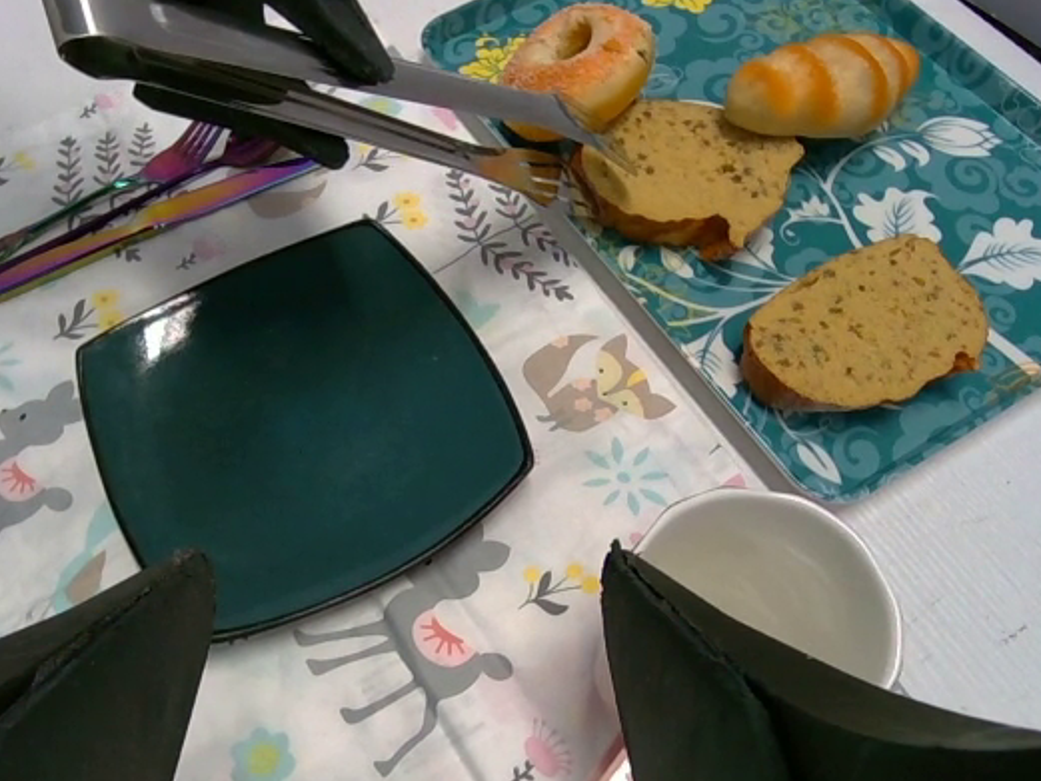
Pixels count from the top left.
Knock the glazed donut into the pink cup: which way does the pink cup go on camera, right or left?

right

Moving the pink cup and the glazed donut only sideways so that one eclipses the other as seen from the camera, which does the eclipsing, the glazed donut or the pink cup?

the pink cup

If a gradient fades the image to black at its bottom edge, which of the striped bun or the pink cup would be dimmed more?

the pink cup

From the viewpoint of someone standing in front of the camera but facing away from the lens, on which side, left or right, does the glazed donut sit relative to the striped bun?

left

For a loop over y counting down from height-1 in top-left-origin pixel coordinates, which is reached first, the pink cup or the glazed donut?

the pink cup

